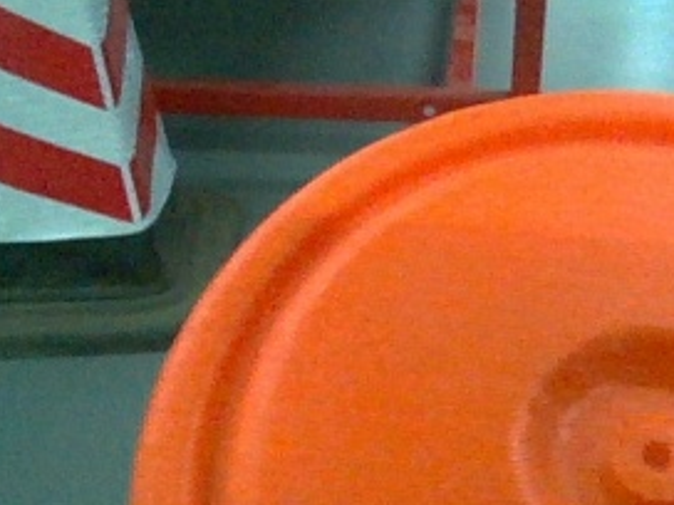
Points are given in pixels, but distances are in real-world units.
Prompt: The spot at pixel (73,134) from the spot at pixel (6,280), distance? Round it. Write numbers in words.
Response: seven inches

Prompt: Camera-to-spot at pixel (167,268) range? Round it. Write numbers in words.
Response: forty-seven inches

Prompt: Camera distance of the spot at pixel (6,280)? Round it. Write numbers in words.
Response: forty-six inches

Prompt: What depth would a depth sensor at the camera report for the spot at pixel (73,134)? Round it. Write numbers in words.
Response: forty-three inches

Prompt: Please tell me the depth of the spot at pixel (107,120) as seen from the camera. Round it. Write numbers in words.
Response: forty-three inches

